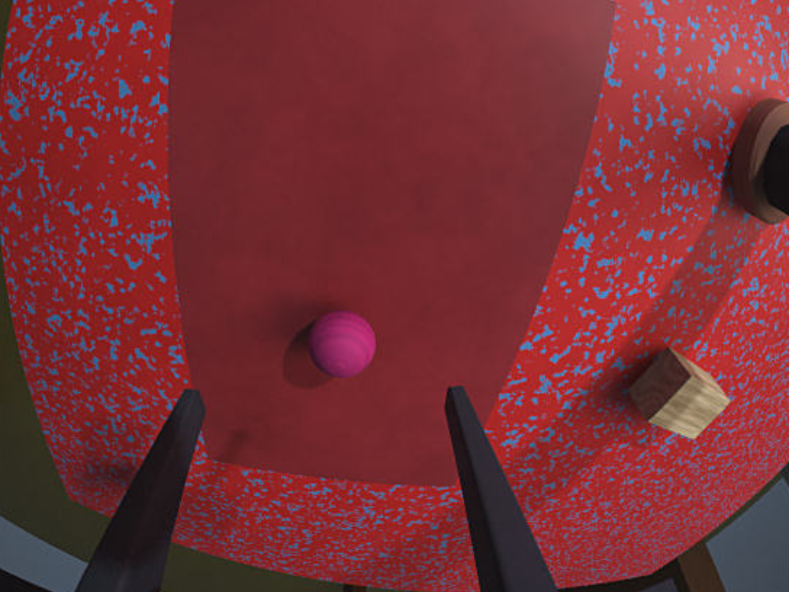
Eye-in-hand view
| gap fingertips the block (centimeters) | 29.0 |
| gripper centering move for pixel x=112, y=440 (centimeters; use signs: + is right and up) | -23.7, -23.0 |
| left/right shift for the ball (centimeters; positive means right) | 0.2 |
